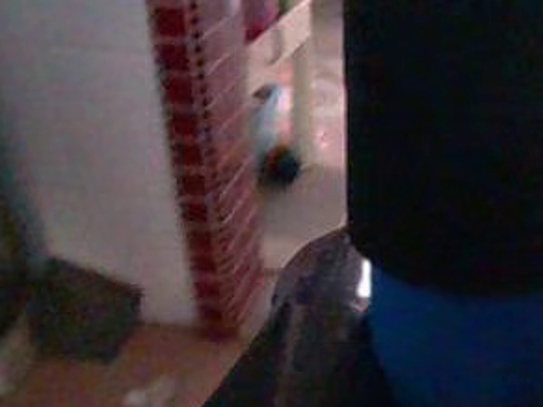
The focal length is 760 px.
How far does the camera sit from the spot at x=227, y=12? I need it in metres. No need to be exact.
about 1.10 metres
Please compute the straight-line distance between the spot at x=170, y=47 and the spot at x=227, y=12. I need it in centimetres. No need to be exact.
about 12 centimetres
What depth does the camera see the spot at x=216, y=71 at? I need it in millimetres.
about 1078 millimetres
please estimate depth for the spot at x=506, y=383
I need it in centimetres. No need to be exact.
about 6 centimetres
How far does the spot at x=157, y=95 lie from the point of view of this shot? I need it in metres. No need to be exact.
about 1.07 metres
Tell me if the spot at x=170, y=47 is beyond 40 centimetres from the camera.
yes
